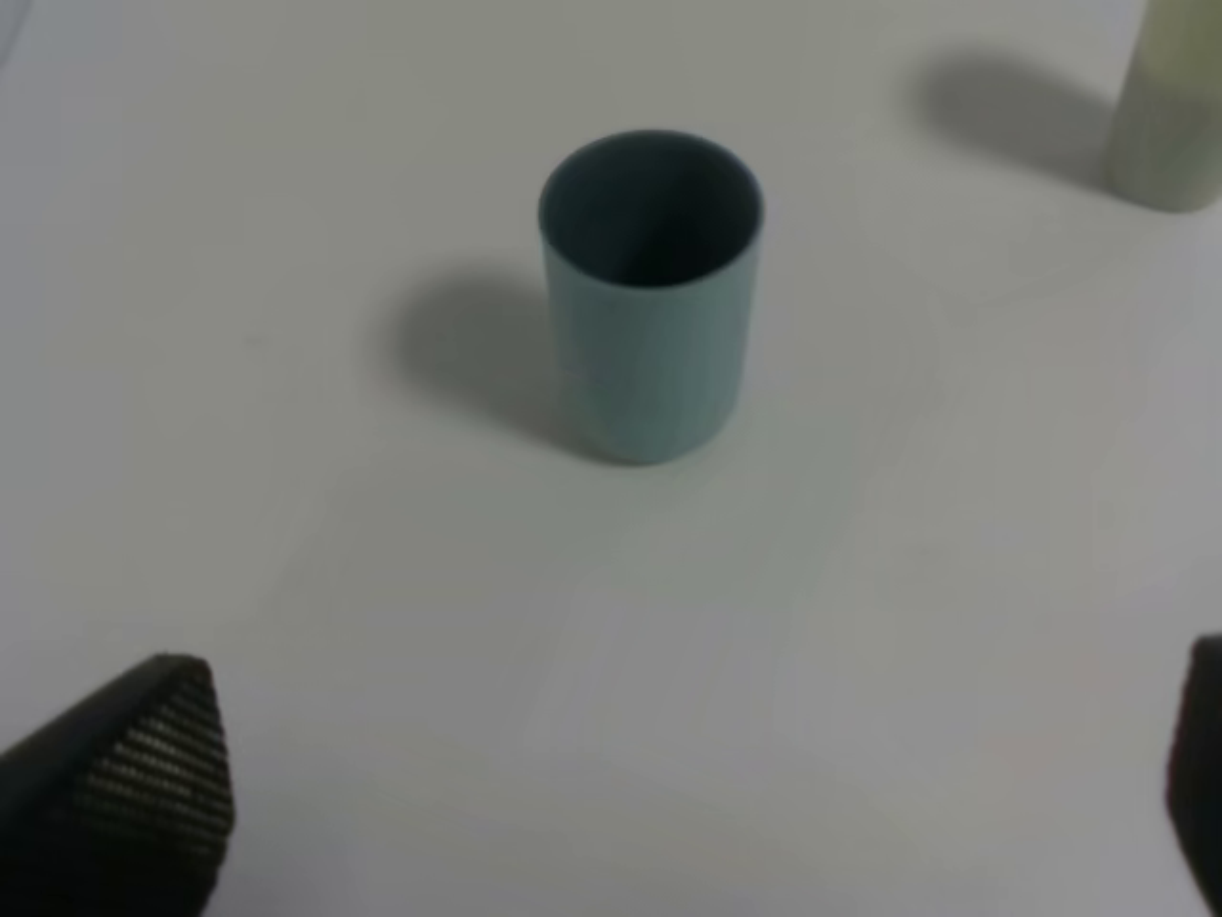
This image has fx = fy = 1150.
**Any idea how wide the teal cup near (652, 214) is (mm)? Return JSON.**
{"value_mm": 58}

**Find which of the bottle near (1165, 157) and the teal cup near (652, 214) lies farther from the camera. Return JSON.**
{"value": "bottle"}

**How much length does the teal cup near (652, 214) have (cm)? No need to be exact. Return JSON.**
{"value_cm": 11}

